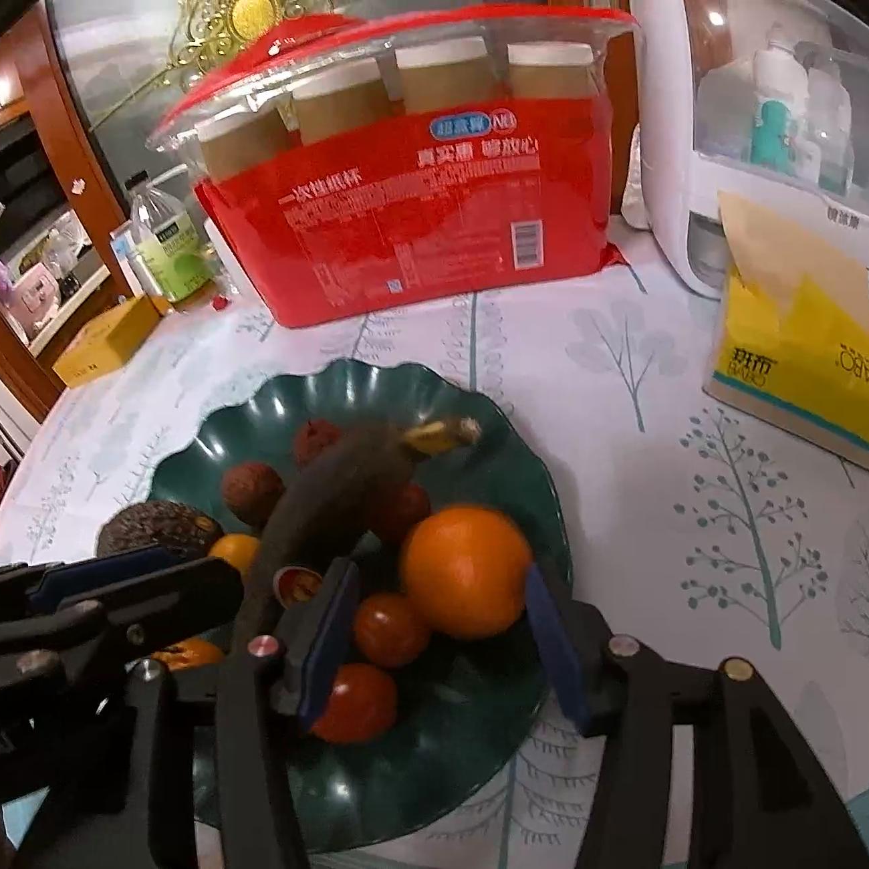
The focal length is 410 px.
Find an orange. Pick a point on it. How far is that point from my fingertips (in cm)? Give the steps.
Where the fingertips would meet: pixel (444, 572), depth ≈ 12.9 cm
Orange: pixel (467, 569), depth ≈ 12.3 cm
Forward = object depth - fingertip depth = 12.3 - 12.9 = -0.6 cm
Right of the fingertips ≈ 0.7 cm
Down from the fingertips ≈ -0.3 cm
Total distance = sqrt(forward^2 + right^2 + down^2) = sqrt((-0.6)^2 + 0.7^2 + (-0.3)^2) = 1.0 cm
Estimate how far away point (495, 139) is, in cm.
18.4
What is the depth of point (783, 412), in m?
0.163
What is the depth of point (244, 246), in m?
0.238
